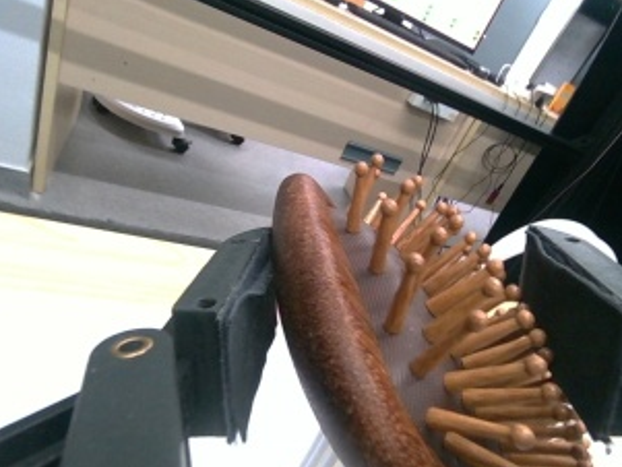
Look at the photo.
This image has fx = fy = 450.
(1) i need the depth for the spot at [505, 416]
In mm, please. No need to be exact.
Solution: 63
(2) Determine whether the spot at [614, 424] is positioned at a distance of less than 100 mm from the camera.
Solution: Yes.
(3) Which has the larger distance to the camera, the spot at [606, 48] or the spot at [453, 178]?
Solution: spot at [453, 178]
